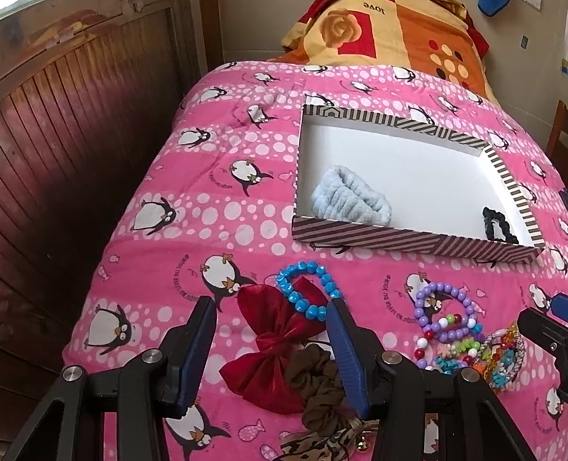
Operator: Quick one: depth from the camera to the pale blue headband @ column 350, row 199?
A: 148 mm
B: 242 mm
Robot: B
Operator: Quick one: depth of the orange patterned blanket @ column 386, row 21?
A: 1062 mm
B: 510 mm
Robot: B
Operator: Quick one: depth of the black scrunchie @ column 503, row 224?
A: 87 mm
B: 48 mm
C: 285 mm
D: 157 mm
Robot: C
